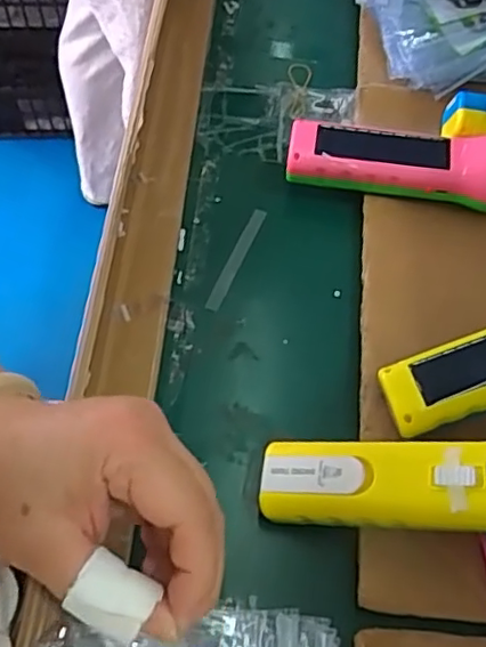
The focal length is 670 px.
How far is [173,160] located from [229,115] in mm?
62

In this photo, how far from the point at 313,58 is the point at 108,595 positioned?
1.475 ft

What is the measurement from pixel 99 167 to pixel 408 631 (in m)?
0.97

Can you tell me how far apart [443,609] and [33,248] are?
136.3cm

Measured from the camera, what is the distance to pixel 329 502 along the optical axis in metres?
0.35

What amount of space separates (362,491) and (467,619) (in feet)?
0.30

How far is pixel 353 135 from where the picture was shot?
46.4 cm

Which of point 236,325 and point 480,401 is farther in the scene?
point 236,325

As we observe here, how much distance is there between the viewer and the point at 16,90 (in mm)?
1280

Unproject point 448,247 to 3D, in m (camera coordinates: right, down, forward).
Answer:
(0.152, -0.057, 0.485)

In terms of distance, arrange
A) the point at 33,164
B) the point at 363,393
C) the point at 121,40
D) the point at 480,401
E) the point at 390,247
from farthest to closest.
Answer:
the point at 33,164
the point at 121,40
the point at 390,247
the point at 363,393
the point at 480,401

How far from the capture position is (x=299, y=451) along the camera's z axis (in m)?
0.37

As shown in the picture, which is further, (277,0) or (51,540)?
(277,0)

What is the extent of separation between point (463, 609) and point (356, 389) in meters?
0.14

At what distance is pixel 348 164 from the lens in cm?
44.9

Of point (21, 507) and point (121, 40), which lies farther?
point (121, 40)

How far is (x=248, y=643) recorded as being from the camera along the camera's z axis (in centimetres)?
35.5

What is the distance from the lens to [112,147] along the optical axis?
1110 mm

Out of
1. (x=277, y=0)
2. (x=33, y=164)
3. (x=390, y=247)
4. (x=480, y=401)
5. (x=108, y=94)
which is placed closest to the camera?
(x=480, y=401)

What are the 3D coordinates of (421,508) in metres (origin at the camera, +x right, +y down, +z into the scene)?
(0.089, 0.091, 0.332)

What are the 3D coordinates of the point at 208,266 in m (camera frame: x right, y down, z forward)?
(-0.023, -0.039, 0.463)

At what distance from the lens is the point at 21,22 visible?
1.16 metres

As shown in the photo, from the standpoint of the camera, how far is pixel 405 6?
1.679ft
